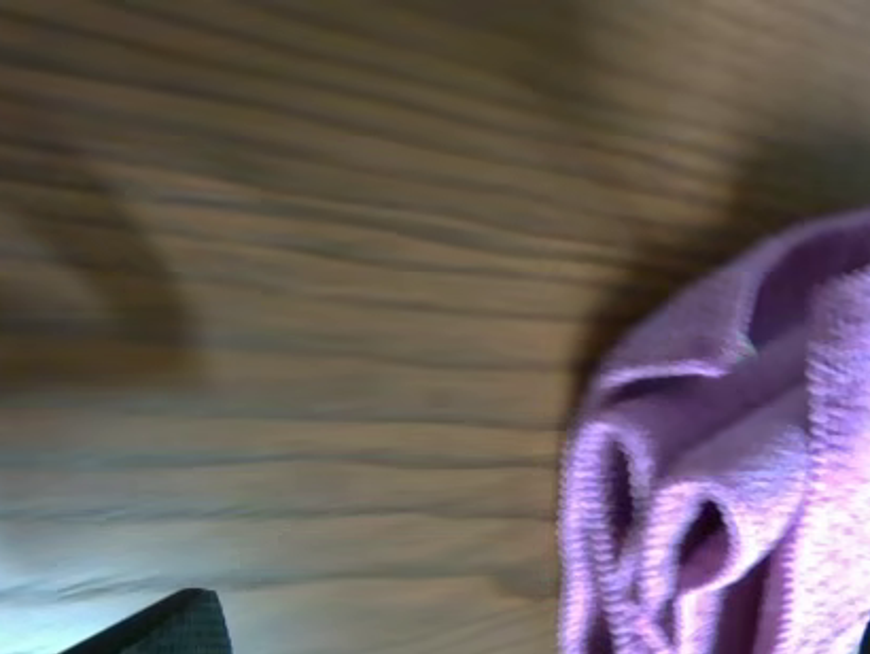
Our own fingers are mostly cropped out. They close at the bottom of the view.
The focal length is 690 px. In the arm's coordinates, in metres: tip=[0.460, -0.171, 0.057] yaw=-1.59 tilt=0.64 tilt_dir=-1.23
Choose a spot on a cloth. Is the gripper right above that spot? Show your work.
Cloth: pixel (851, 425)
Going straight down, the gripper lands at: (364, 482)
Gap right in the picture ≈ 0.091 m
Gap up in the picture ≈ 0.011 m
Picture right, in the arm's axes = (cos(yaw), sin(yaw)) = (cos(-1.59), sin(-1.59)) = (-0.019, -1.000)
Picture up, in the arm's axes = (-sin(yaw), cos(yaw)) = (1.000, -0.019)
Move = gap right · picture right + gap up · picture up = 0.091 · (-0.019, -1.000) + 0.011 · (1.000, -0.019) = (0.009, -0.091) m
New position = tip + move = (0.460, -0.171) + (0.009, -0.091) = (0.469, -0.262) m
Distance to move = √(0.009² + (-0.091)²) = 0.091 m
Lined up (within 0.02 m)? 0.091 ≥ 0.02, so no
